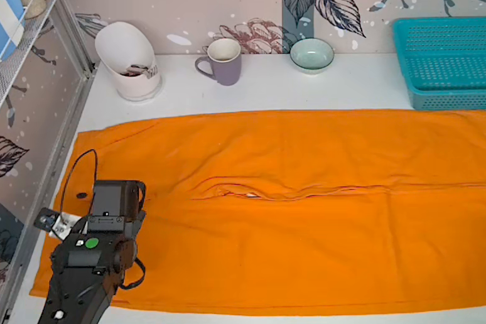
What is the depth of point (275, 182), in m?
0.991
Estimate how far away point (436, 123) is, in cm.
109.6
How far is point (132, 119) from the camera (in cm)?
112.3
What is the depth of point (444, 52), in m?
1.238
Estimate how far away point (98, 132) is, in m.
1.093
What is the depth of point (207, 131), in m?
1.085
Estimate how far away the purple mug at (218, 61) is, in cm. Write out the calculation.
Real span ≈ 11.9 cm
Opposite edges: (194, 61), (242, 61)
Span in the image = 242 - 194 = 48 px
Focal length ≈ 460 px
Distance from the camera = focal length · real span / span in the image = 460 · 11.9 / 48 = 114.0 cm
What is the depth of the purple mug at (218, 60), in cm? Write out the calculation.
Real span ≈ 12.0 cm
Opposite edges: (218, 37), (218, 84)
Span in the image = 84 - 37 = 47 px
Distance from the camera = focal length · real span / span in the image = 460 · 12.0 / 47 = 117.4 cm
